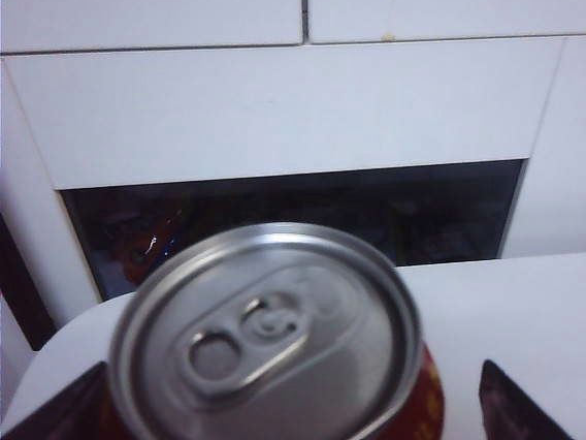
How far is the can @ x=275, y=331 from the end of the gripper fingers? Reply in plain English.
The distance from the fingertips to the can @ x=275, y=331 is 0.019 m.
